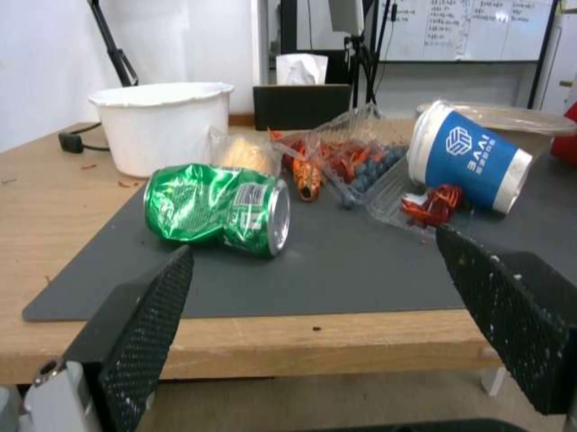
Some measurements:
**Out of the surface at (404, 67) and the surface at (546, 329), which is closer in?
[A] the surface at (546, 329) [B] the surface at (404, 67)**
[A] the surface at (546, 329)

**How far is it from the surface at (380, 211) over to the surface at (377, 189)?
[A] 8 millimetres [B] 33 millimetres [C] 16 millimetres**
[B] 33 millimetres

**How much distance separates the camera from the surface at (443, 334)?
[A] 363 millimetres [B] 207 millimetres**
[B] 207 millimetres

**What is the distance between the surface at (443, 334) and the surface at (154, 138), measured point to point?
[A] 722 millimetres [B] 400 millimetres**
[B] 400 millimetres

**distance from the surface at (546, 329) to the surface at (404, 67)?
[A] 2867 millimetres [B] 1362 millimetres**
[A] 2867 millimetres

